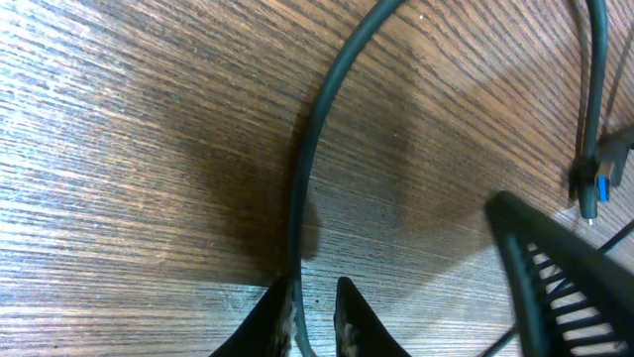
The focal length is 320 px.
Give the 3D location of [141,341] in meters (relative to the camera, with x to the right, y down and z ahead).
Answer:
(-0.049, 0.045, 0.089)

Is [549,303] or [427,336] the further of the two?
[427,336]

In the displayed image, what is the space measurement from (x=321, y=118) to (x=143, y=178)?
0.146ft

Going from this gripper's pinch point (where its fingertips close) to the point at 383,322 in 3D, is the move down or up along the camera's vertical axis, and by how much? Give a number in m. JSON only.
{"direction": "down", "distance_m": 0.027}

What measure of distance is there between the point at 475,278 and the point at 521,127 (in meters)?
0.075

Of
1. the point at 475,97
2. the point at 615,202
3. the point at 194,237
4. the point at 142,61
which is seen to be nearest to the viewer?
the point at 142,61

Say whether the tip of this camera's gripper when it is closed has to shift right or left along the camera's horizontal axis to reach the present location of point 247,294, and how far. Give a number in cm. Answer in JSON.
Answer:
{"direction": "left", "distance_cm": 2.1}

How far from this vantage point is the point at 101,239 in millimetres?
73

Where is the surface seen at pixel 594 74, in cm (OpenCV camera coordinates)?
(10.9, -4.1, 12.5)

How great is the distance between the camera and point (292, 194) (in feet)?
0.295

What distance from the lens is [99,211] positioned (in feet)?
0.231

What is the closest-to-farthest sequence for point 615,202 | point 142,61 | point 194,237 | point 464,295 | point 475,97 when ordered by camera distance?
1. point 142,61
2. point 194,237
3. point 475,97
4. point 464,295
5. point 615,202

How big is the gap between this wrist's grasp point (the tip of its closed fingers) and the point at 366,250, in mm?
26

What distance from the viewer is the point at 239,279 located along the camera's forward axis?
94 millimetres

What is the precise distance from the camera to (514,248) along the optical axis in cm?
12.2

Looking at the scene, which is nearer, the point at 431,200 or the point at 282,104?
the point at 282,104

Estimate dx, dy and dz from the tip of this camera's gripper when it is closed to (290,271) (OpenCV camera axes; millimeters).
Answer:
(-8, -5, 6)

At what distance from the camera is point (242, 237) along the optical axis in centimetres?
8.9

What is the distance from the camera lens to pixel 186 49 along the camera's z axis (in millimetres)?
65

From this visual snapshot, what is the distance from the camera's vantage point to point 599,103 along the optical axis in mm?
134

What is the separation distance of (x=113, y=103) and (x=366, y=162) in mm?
65

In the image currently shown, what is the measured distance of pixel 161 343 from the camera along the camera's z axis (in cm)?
9.2

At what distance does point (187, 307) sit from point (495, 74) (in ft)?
0.392

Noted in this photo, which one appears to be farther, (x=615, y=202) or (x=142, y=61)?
(x=615, y=202)

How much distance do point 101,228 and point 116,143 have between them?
0.021m

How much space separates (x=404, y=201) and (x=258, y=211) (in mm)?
52

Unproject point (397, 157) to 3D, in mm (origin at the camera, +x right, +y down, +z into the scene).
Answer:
(25, -7, 101)
